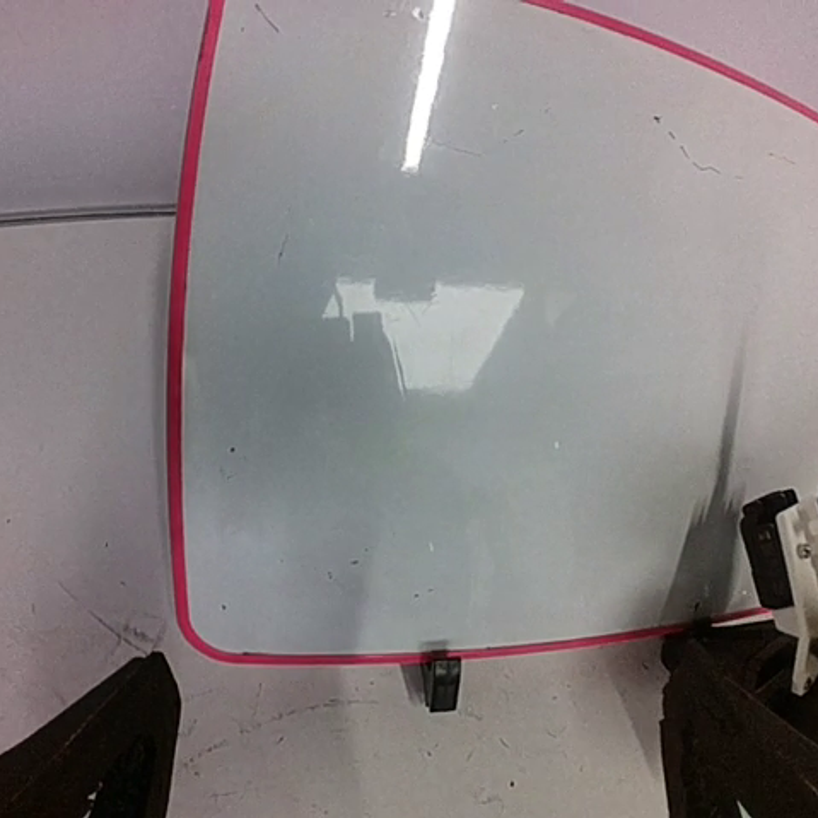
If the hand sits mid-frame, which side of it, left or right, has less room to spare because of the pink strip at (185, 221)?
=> Left
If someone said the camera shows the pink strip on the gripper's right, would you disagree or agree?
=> Disagree
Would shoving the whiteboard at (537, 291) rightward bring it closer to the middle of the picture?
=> No
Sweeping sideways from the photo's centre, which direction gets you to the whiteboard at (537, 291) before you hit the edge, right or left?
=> Right
